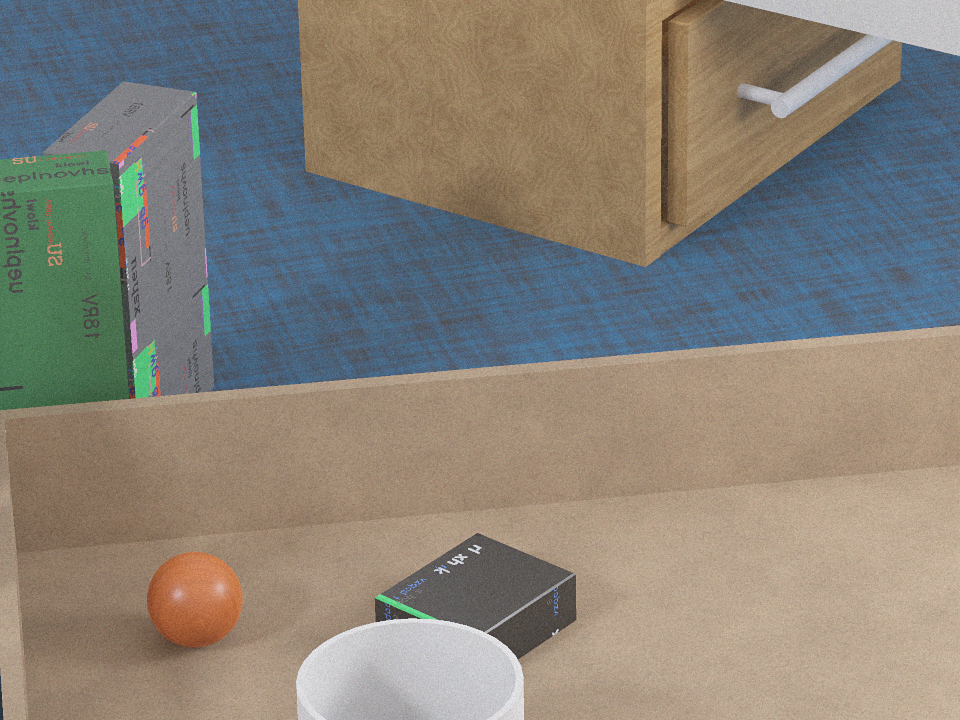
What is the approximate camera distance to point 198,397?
5.569 feet

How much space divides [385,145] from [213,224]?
106mm

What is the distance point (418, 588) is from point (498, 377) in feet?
0.415

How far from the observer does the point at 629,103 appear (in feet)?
6.333

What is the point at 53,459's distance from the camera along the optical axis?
5.566ft

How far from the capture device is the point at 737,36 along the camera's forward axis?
6.450ft

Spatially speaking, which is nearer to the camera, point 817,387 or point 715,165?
point 817,387

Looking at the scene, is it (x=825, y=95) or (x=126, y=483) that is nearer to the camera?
(x=126, y=483)

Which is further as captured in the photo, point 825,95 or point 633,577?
point 825,95

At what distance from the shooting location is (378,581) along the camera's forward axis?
1.689 meters

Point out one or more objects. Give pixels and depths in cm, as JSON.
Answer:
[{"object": "box", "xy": [487, 594], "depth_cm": 162.9}]

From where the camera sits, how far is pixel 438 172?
2026 millimetres

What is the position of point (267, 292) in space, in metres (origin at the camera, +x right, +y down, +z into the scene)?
(-0.113, -0.036, 1.952)

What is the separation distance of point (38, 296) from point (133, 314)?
0.254ft

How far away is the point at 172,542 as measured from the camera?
1.723 meters

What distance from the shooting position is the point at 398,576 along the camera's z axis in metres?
1.692

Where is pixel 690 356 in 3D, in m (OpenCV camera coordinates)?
(0.099, -0.002, 1.723)

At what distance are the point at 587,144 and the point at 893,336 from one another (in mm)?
281
